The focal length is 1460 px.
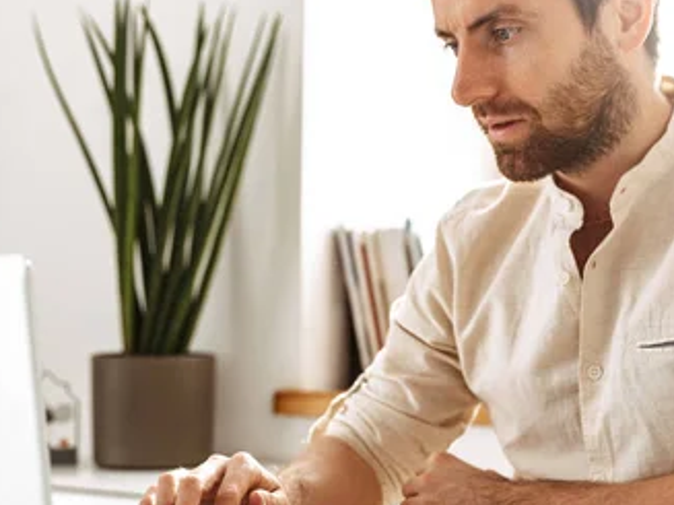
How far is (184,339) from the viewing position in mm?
2883

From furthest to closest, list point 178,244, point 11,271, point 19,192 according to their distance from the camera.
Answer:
point 19,192
point 178,244
point 11,271

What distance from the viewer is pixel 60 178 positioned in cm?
327

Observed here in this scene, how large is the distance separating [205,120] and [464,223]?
3.48ft

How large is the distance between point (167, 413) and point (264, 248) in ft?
1.28

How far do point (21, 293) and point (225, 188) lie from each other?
6.18 ft

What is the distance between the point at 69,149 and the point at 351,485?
1.72 m

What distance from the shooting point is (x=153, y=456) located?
2.82m

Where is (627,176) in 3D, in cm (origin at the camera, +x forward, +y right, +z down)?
(175, 35, -9)

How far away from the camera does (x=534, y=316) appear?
1.83m

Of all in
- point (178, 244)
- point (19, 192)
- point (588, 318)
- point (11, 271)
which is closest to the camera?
point (11, 271)

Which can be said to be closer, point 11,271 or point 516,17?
point 11,271

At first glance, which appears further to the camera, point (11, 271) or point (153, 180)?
point (153, 180)

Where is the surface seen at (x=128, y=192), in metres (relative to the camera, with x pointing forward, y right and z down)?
(2.80, -0.39, -0.11)

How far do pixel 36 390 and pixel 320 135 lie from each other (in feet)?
6.44

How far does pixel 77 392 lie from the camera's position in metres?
3.24

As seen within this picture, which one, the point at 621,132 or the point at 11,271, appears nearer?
the point at 11,271

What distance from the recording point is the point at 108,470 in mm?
2862

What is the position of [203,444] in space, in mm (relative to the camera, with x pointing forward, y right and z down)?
(2851, -260, 373)

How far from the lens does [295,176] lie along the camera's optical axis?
2.91 meters

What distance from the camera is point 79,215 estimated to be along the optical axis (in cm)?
324

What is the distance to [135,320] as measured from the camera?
2.88m

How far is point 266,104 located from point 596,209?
1.23 m
